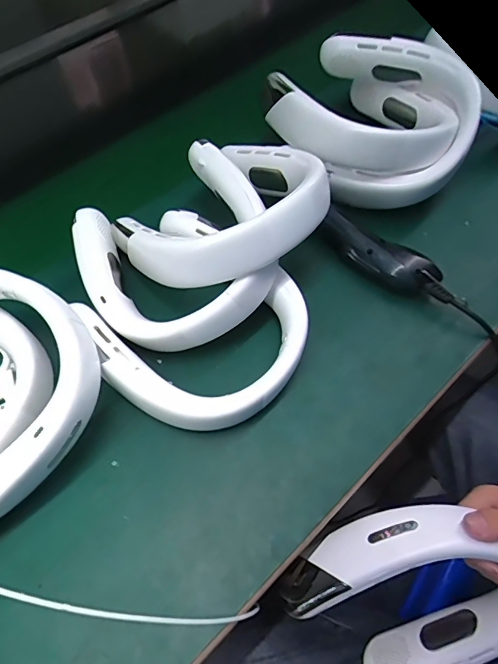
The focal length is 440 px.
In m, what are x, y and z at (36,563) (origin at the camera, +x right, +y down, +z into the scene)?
(-0.165, 0.180, 0.339)

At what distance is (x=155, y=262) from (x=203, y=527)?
233mm

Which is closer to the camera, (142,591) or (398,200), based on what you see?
(142,591)

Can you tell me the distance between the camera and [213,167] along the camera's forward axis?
1.400ft

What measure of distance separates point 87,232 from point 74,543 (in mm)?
292

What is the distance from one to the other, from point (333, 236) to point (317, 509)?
279 mm

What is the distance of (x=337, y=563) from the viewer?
0.37m

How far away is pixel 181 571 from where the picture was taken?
1.116 ft

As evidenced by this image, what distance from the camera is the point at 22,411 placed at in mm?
360

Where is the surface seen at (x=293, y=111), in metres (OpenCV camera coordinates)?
(0.048, -0.238, 0.471)

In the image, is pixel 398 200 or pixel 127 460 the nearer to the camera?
pixel 127 460

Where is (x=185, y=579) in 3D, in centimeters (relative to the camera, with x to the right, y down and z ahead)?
(-4.9, 19.2, 33.7)

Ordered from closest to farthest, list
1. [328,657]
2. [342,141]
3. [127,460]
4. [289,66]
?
[127,460], [342,141], [328,657], [289,66]

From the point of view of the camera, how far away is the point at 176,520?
0.36 m

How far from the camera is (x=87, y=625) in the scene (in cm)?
32.3

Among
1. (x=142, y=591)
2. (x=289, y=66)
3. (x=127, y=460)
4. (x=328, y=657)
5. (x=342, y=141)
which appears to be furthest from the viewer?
(x=289, y=66)

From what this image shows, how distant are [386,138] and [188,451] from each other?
1.097ft

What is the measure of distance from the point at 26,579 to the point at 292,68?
636mm

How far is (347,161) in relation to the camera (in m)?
0.46

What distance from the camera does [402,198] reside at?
501 mm

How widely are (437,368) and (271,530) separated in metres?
0.22

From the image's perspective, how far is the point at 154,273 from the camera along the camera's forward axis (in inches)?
16.34
